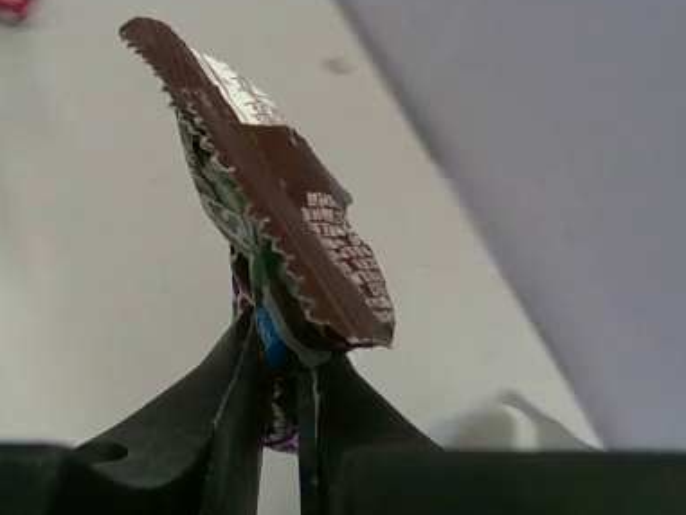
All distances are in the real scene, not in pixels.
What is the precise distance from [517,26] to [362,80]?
223 millimetres

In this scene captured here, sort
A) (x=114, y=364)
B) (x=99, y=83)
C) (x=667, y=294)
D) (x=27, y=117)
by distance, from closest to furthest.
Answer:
1. (x=114, y=364)
2. (x=667, y=294)
3. (x=27, y=117)
4. (x=99, y=83)

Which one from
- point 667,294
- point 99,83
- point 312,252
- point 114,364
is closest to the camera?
point 312,252

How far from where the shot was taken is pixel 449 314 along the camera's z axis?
0.719 m

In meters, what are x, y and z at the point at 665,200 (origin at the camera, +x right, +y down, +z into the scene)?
(0.269, -0.048, 0.596)

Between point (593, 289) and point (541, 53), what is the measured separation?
0.752 ft

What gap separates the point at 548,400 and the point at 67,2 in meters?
0.657

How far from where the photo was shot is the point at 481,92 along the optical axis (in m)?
0.743

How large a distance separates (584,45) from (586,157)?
0.099 meters

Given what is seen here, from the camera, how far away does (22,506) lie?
0.037 meters

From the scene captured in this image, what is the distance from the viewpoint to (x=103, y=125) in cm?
68.6

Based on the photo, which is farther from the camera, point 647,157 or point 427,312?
point 427,312

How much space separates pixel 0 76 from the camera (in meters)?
0.673

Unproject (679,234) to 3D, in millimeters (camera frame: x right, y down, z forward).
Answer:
(279, -19, 593)

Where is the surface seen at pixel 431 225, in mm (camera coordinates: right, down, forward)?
(95, -34, 770)

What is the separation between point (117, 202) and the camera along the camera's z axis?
25.55 inches

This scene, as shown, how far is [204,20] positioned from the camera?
31.80 inches

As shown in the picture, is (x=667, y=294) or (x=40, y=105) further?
(x=40, y=105)

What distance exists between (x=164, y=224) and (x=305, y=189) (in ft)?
1.832

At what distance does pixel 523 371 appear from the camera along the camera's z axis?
715mm

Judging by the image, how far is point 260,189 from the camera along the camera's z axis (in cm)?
11.6

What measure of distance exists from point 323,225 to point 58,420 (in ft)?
1.601

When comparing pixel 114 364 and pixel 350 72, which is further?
pixel 350 72
